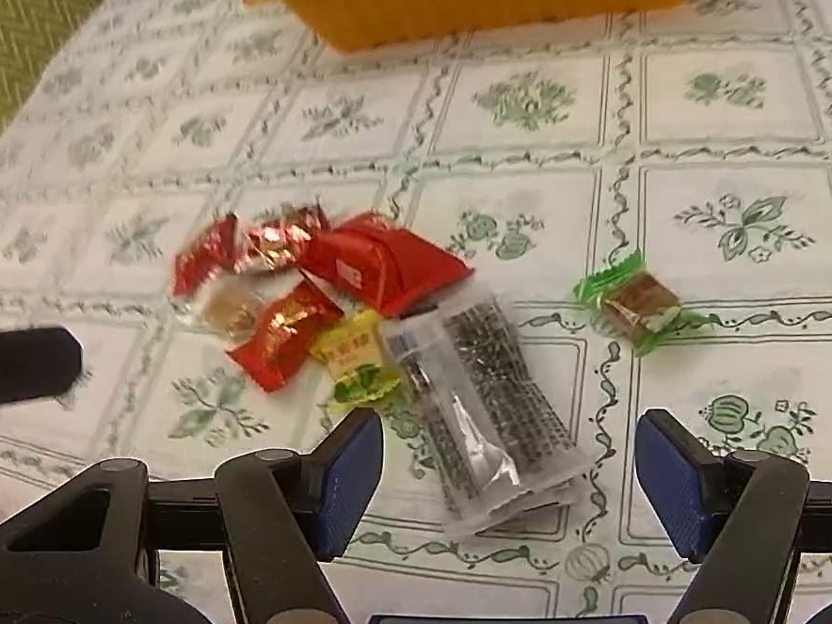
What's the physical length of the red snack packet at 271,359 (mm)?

44

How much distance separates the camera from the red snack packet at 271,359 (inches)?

10

